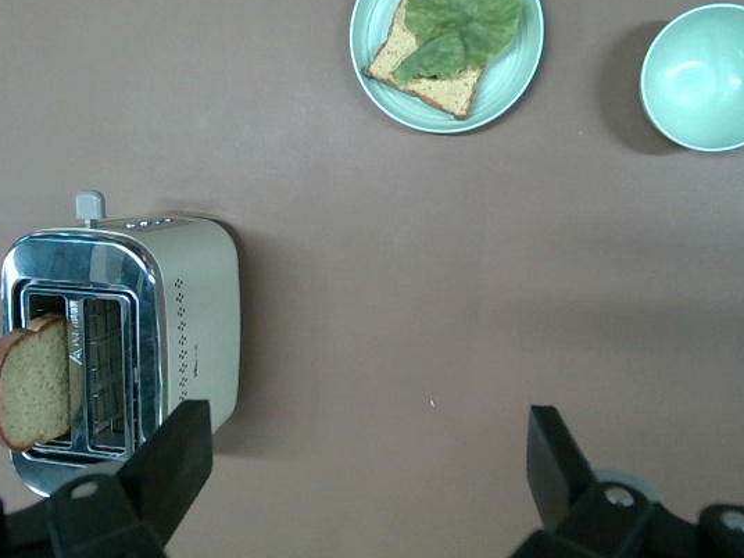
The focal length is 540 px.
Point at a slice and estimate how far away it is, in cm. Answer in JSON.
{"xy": [25, 378], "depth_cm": 44.7}
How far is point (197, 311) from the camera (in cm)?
51.5
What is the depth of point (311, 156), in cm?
60.3
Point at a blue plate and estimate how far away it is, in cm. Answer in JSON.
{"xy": [505, 79], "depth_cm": 56.3}
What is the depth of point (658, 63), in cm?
52.8
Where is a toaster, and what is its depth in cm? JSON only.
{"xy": [145, 288], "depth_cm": 45.2}
